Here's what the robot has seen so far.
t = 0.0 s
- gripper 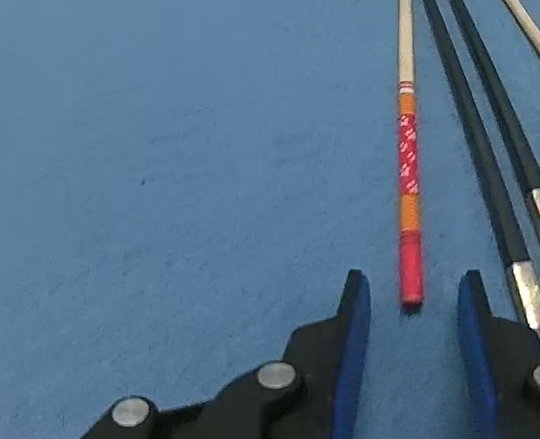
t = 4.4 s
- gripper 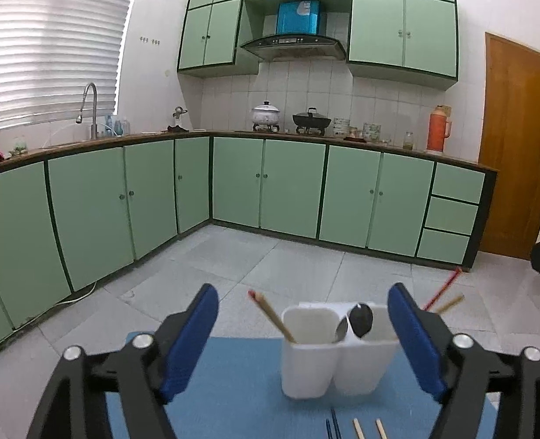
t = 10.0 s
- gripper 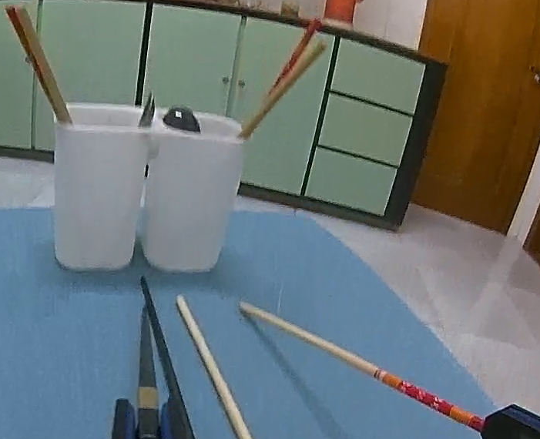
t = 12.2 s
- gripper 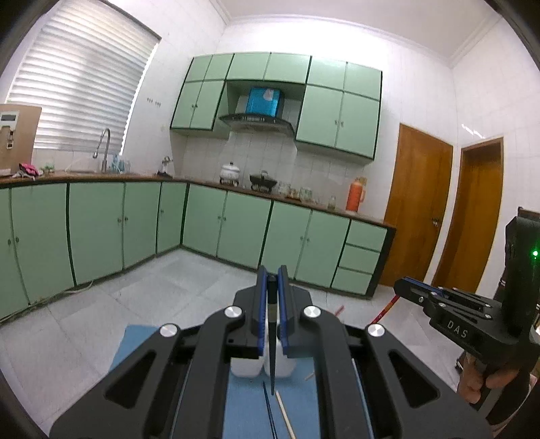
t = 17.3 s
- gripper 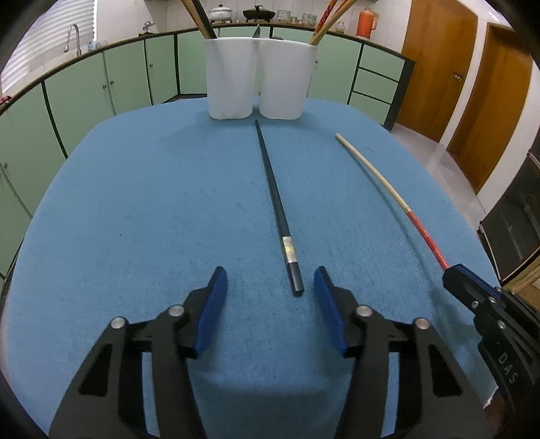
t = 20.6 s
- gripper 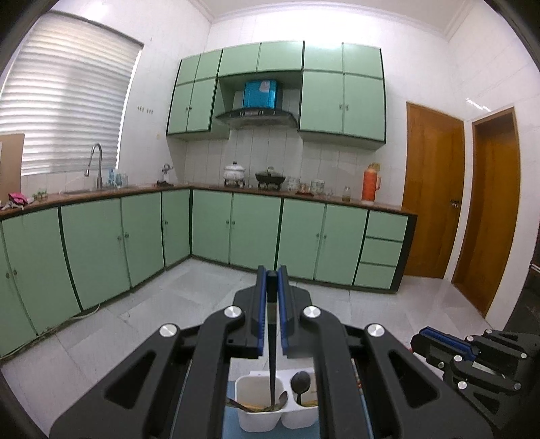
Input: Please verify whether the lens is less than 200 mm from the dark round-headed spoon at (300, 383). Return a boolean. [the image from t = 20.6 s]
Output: false
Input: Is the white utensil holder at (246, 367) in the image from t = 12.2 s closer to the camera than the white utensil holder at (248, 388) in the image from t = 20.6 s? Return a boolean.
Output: false
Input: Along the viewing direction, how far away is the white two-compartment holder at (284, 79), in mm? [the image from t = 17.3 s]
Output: 232
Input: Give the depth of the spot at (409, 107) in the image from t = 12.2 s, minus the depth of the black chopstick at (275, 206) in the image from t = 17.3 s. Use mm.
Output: 1753
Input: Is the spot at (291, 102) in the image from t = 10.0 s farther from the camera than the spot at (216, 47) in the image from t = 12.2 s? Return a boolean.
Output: false
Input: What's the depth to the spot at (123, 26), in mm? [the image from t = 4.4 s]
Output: 1451
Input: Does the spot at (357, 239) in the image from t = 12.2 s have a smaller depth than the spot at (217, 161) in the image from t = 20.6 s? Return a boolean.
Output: true
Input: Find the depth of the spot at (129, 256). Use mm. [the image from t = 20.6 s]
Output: 1268
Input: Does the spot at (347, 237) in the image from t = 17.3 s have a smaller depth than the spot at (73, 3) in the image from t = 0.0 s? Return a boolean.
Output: true
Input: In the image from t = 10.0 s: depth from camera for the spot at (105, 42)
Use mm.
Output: 1761
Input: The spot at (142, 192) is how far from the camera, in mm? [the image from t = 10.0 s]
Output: 364
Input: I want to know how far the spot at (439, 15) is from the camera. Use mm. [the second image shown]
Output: 1180
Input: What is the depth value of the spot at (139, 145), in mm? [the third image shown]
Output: 329
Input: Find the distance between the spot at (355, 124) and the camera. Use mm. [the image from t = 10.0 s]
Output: 1907
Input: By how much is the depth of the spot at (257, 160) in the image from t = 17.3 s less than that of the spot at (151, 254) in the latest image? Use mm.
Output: 1307
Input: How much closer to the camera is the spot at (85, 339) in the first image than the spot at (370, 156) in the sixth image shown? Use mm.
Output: 1842
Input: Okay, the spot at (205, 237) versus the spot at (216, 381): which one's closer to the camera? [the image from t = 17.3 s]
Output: spot at (216, 381)
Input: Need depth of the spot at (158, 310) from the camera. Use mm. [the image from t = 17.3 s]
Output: 106
